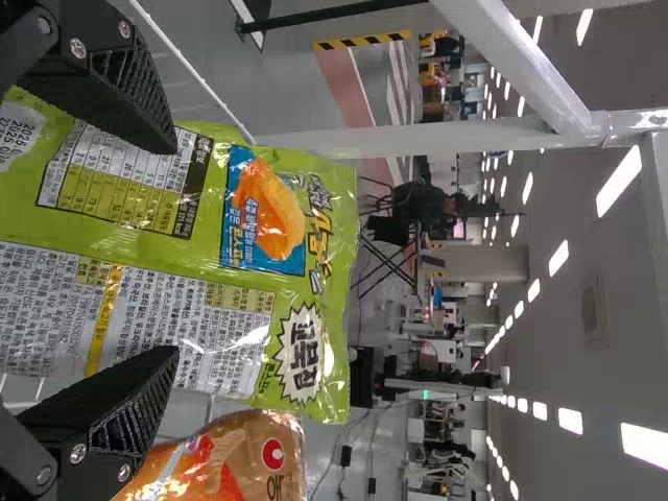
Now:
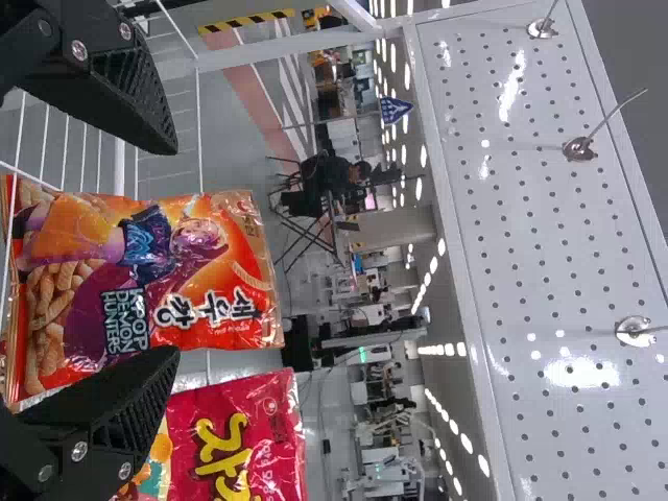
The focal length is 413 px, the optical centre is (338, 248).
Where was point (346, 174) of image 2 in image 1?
[439, 207]
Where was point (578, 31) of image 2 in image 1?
out of view
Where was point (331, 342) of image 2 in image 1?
[395, 382]
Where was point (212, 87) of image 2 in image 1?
[317, 100]
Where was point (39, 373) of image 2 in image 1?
out of view
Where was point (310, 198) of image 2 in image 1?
[398, 225]
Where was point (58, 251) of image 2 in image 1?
out of view
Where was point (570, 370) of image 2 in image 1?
out of view
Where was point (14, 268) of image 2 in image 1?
out of view
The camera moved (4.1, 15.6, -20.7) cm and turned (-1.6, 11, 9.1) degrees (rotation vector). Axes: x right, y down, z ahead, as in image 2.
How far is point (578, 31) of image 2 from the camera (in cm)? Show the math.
Match in image 1: out of view, so can't triangulate
Depth ≈ 42.8 cm
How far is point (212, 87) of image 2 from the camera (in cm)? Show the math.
Match in image 1: (317, 100)
Lens distortion: small
Without the rotation = (317, 100) rotated by (1.6, -11, -9.1) degrees = (210, 93)
Disparity in y = 93 - 87 = 6 px, too small to triangulate
Depth ≈ 367.1 cm
